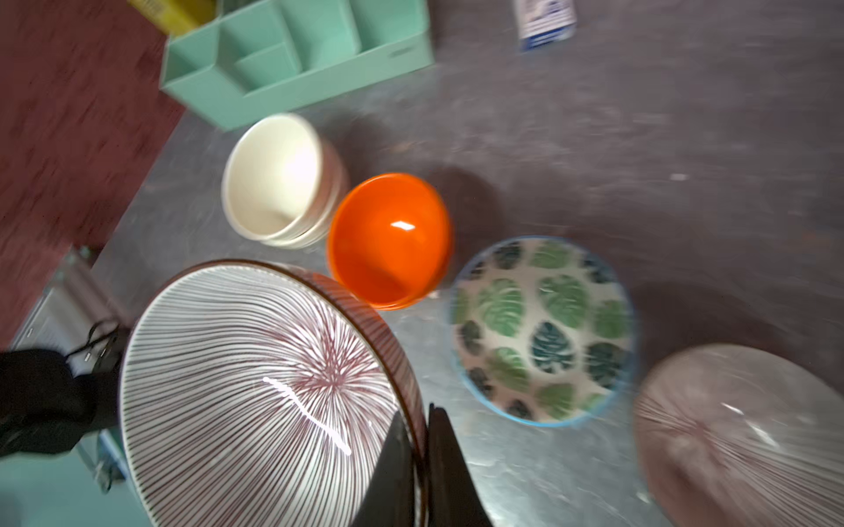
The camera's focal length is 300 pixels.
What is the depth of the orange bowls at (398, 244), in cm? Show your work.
Physical size: about 11.4 cm
Edges: (339, 205), (444, 275)
Apparent size = sqrt((444 - 339)^2 + (275 - 205)^2) = 126 px
Distance from the camera = focal length * physical size / apparent size = 300 * 11.4 / 126 = 27.1 cm
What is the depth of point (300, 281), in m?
0.088
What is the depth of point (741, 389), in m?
0.219
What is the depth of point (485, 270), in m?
0.234
